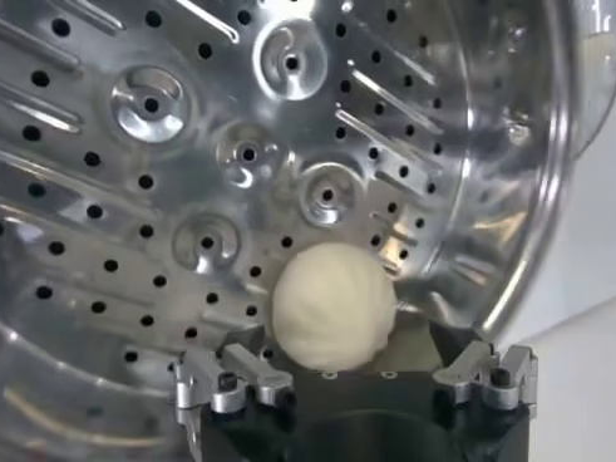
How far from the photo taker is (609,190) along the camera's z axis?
0.531 m

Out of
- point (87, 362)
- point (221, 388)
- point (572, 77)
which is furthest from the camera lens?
point (87, 362)

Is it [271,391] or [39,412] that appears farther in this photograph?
[39,412]

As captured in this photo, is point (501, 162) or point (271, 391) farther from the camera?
point (501, 162)

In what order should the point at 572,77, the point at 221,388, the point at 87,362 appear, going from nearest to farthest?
1. the point at 221,388
2. the point at 572,77
3. the point at 87,362

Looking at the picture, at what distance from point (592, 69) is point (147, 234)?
0.526 metres

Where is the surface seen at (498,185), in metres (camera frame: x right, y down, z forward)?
(0.114, -0.027, 0.240)

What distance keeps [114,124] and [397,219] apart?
0.165 metres

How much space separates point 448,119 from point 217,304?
0.179 meters

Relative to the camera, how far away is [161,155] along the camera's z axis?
0.672 ft

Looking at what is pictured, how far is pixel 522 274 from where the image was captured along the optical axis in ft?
0.717

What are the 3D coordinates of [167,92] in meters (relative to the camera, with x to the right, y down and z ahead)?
(-0.066, -0.065, 0.198)

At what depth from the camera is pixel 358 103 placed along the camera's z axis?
0.233 metres

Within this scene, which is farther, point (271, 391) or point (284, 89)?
point (284, 89)

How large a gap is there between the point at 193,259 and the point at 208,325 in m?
0.041

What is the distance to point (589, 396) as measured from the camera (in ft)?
1.514

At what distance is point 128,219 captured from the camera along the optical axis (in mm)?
208

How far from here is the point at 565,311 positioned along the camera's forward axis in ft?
1.849

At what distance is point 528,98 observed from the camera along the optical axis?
0.213 metres

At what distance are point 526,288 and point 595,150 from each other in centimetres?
39.9

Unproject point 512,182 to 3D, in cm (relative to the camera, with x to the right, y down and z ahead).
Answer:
(11.7, -2.8, 23.0)

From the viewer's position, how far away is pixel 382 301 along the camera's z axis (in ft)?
0.763

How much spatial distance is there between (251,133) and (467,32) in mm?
136
